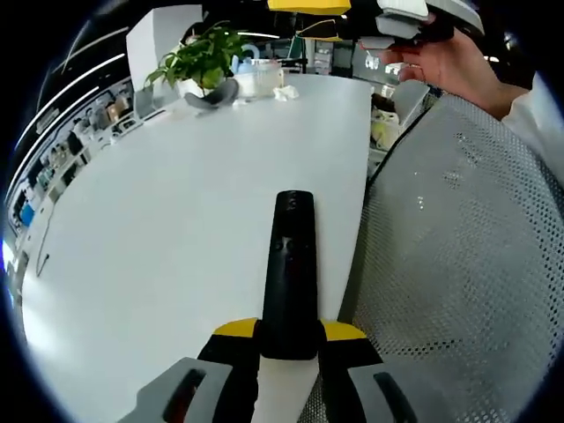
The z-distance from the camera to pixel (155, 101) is 170.0 cm.
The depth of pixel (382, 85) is 423.0 cm.
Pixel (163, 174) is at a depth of 24.6 cm.
